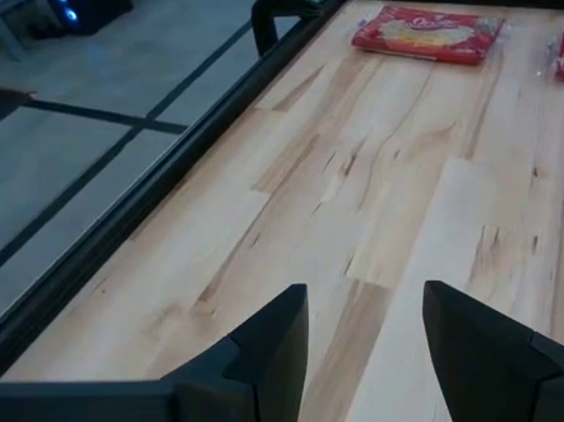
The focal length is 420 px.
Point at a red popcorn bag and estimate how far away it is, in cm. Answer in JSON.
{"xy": [443, 37], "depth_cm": 49.0}
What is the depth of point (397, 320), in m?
0.275
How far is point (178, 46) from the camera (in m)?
2.497
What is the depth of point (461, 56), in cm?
46.6
